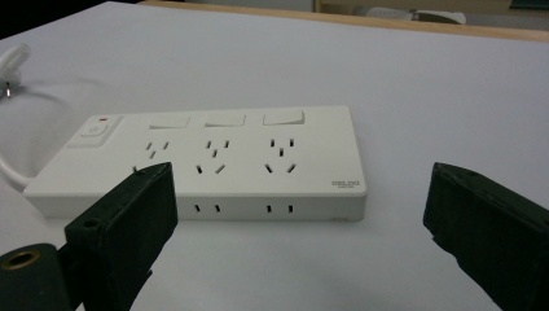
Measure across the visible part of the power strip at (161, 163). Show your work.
Actual size ≈ 20.8 cm
Opposite edges: (48, 163), (360, 163)
Apparent size = 360 - 48 = 312 px
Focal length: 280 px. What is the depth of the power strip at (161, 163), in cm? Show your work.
Depth = focal length · actual size / apparent size = 280 · 20.8 / 312 = 18.7 cm
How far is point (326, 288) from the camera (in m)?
0.14
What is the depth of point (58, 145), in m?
0.25
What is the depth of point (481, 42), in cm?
31.6
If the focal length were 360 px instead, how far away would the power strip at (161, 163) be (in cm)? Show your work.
Depth = focal length · actual size / apparent size = 360 · 20.8 / 312 = 24.0 cm
